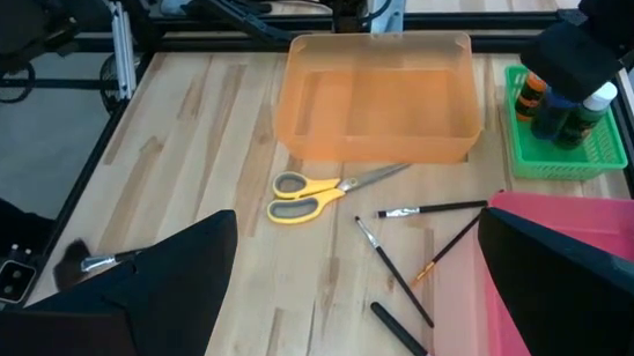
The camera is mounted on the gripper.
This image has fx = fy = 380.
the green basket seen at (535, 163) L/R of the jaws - Right.
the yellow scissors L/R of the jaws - Left.
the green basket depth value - 16.7 in.
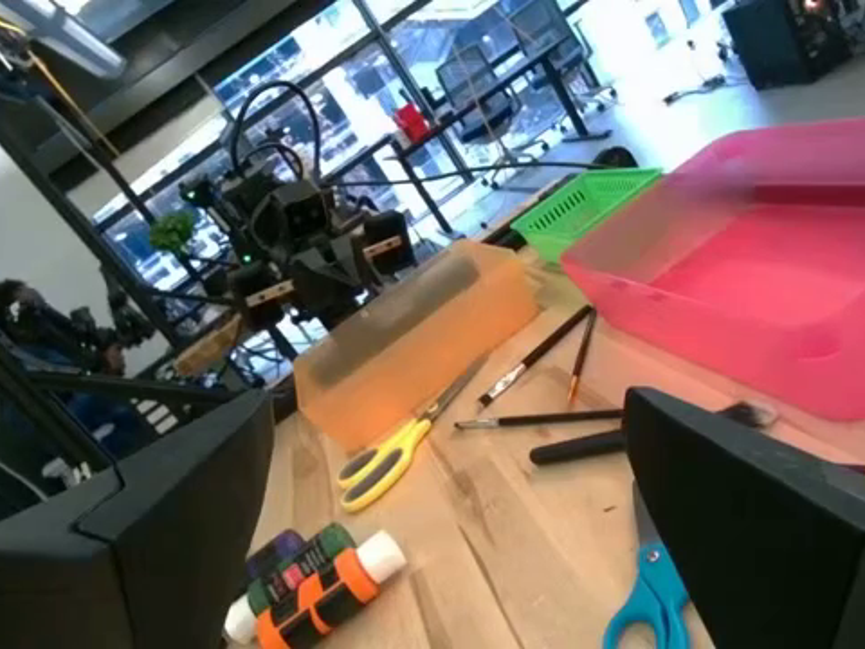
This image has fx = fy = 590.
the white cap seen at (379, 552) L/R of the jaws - Left.
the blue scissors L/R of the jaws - Right.
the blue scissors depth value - 10.2 in.
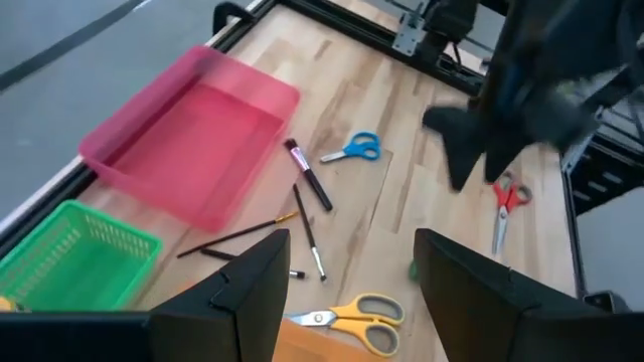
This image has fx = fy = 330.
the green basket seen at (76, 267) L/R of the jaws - Left.
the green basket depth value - 14.0 in.
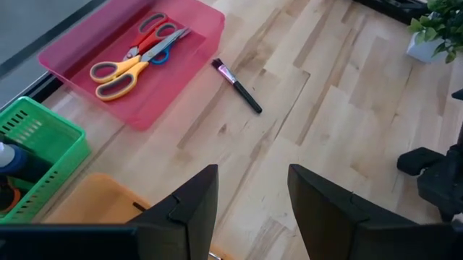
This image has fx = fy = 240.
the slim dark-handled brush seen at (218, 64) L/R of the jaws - Left.
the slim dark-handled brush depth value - 17.5 in.
